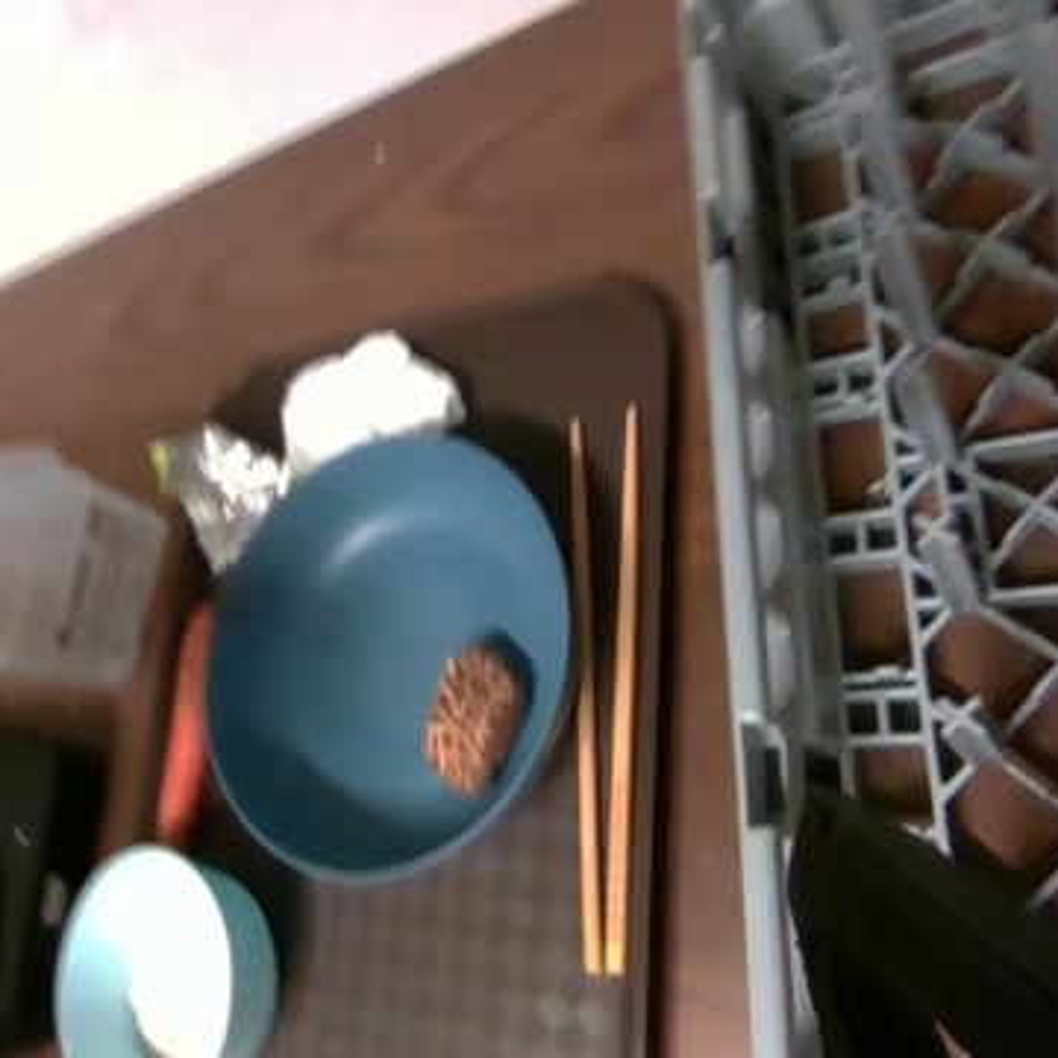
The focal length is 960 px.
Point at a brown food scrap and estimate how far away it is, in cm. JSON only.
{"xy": [477, 715], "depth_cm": 41.6}
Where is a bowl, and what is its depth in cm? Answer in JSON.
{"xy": [398, 568], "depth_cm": 49.1}
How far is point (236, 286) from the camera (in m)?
0.659
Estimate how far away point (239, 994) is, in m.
0.427
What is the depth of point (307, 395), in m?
0.549
